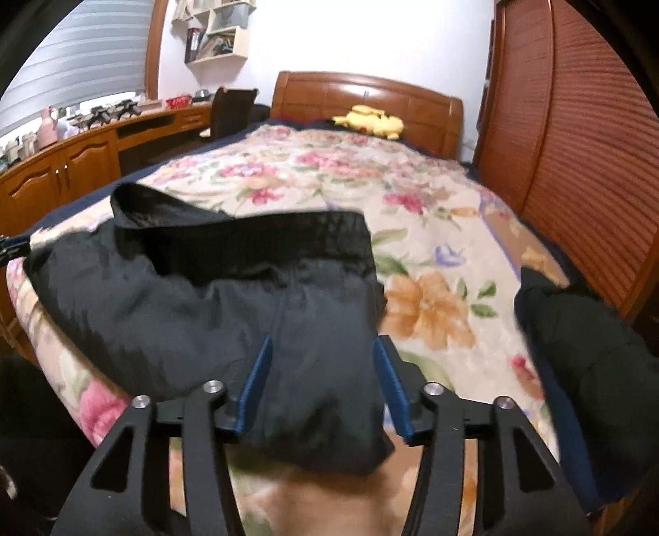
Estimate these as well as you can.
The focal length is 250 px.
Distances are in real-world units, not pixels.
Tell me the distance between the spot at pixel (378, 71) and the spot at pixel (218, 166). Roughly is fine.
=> approx. 1.6 m
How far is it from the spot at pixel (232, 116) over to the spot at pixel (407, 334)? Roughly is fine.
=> approx. 1.6 m
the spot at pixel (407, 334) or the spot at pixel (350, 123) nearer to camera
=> the spot at pixel (407, 334)
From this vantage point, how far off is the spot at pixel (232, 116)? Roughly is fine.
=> approx. 1.3 m
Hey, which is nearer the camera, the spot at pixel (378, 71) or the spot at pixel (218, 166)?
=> the spot at pixel (218, 166)
